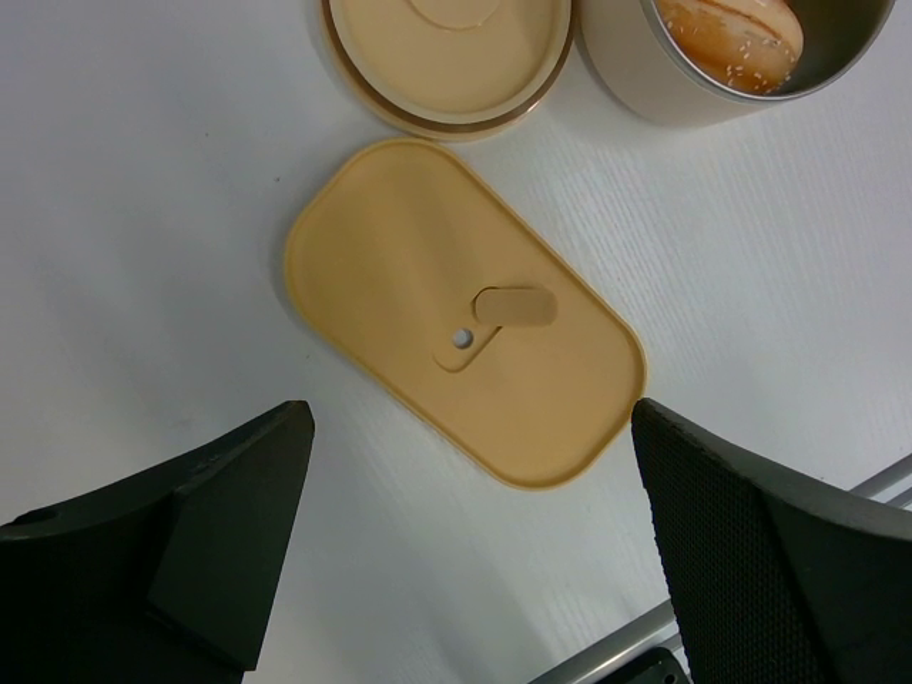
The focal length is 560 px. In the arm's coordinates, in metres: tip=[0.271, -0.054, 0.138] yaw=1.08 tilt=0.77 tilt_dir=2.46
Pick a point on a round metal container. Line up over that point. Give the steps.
Round metal container: pixel (641, 63)
Going straight down, the gripper lands at: (425, 353)
Error right in the image ≈ 0.088 m
Error up in the image ≈ 0.124 m
Image right, in the arm's axes = (cos(yaw), sin(yaw)) = (cos(1.08), sin(1.08)) = (0.471, 0.882)
Image up, in the arm's axes = (-sin(yaw), cos(yaw)) = (-0.882, 0.471)
Move = error right · image right + error up · image up = 0.088 · (0.471, 0.882) + 0.124 · (-0.882, 0.471) = (-0.068, 0.136) m
Target = tip + move = (0.271, -0.054) + (-0.068, 0.136) = (0.203, 0.082) m
Length of the move = √((-0.068)² + 0.136²) = 0.152 m
Already lined up (within 0.02 m)? 0.152 ≥ 0.02, so no
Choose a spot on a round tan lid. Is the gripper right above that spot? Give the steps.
Round tan lid: pixel (448, 70)
Going straight down, the gripper lands at: (425, 353)
Error right in the image ≈ 0.010 m
Error up in the image ≈ 0.127 m
Image right, in the arm's axes = (cos(yaw), sin(yaw)) = (cos(1.08), sin(1.08)) = (0.471, 0.882)
Image up, in the arm's axes = (-sin(yaw), cos(yaw)) = (-0.882, 0.471)
Move = error right · image right + error up · image up = 0.010 · (0.471, 0.882) + 0.127 · (-0.882, 0.471) = (-0.107, 0.069) m
Target = tip + move = (0.271, -0.054) + (-0.107, 0.069) = (0.164, 0.015) m
Length of the move = √((-0.107)² + 0.069²) = 0.127 m
Lined up (within 0.02 m)? 0.127 ≥ 0.02, so no
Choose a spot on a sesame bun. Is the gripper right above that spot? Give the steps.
Sesame bun: pixel (745, 43)
Going straight down, the gripper lands at: (425, 353)
Error right in the image ≈ 0.123 m
Error up in the image ≈ 0.128 m
Image right, in the arm's axes = (cos(yaw), sin(yaw)) = (cos(1.08), sin(1.08)) = (0.471, 0.882)
Image up, in the arm's axes = (-sin(yaw), cos(yaw)) = (-0.882, 0.471)
Move = error right · image right + error up · image up = 0.123 · (0.471, 0.882) + 0.128 · (-0.882, 0.471) = (-0.055, 0.169) m
Target = tip + move = (0.271, -0.054) + (-0.055, 0.169) = (0.216, 0.115) m
Length of the move = √((-0.055)² + 0.169²) = 0.178 m
Lined up (within 0.02 m)? 0.178 ≥ 0.02, so no
